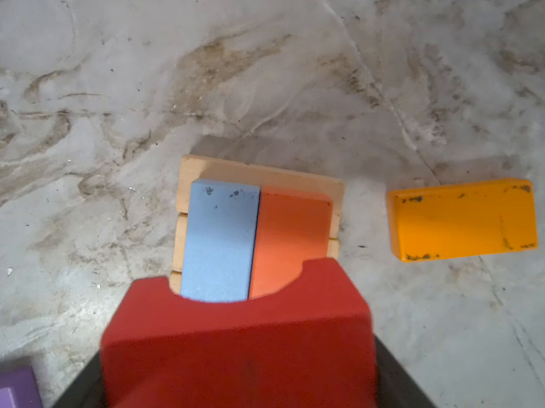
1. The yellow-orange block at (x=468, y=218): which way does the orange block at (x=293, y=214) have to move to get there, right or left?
right
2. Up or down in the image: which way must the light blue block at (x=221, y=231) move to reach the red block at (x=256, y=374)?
down
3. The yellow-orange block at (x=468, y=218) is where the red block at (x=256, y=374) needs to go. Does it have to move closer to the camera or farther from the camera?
farther
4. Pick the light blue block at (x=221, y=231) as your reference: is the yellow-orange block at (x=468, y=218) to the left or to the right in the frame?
right
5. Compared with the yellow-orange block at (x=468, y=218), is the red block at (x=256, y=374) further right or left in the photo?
left
